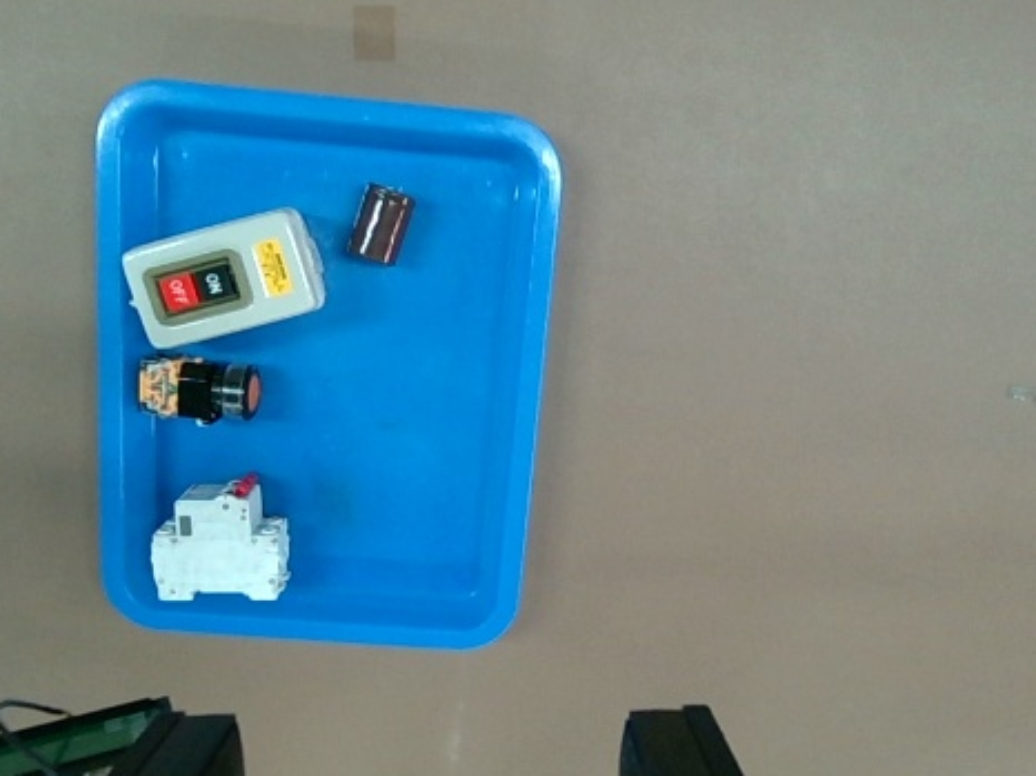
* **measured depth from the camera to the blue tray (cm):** 55.9
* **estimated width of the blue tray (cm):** 26.1
